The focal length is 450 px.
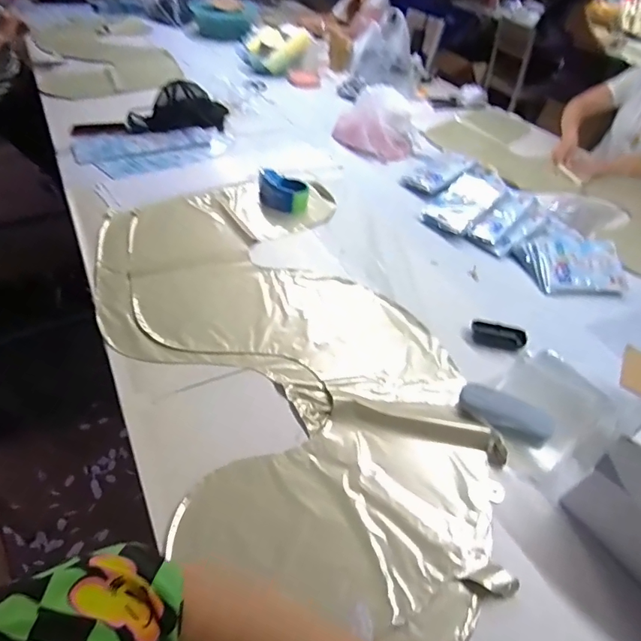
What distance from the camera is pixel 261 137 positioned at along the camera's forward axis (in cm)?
174.4

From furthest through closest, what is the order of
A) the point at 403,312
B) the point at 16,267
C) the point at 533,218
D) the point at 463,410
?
the point at 16,267
the point at 533,218
the point at 403,312
the point at 463,410

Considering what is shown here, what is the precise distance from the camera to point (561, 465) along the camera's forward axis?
0.76 m

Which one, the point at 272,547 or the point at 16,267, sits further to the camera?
the point at 16,267

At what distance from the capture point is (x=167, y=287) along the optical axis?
998 millimetres

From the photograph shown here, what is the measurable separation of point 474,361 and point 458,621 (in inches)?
19.38

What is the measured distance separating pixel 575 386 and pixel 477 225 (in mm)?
556

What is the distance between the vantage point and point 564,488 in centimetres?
72.9

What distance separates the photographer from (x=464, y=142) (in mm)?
2039

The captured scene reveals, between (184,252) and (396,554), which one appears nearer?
(396,554)

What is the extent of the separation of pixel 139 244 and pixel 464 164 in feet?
3.45

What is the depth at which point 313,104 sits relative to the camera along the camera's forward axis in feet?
6.60

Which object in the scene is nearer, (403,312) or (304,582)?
(304,582)

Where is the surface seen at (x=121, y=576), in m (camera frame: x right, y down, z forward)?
(-0.128, 0.165, 0.288)

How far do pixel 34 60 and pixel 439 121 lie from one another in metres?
1.94

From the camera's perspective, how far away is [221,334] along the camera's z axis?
34.57 inches

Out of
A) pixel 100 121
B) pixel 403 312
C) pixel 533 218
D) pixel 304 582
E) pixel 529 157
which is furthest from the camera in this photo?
pixel 529 157

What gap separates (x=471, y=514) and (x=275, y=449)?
31.5 cm

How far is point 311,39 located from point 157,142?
117.1 centimetres

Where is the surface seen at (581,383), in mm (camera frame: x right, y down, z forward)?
(513, 125, 880)

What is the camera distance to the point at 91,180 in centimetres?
131.7

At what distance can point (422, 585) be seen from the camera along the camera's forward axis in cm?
58.9

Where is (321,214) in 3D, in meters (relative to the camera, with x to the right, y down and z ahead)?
(0.003, -0.307, 1.296)
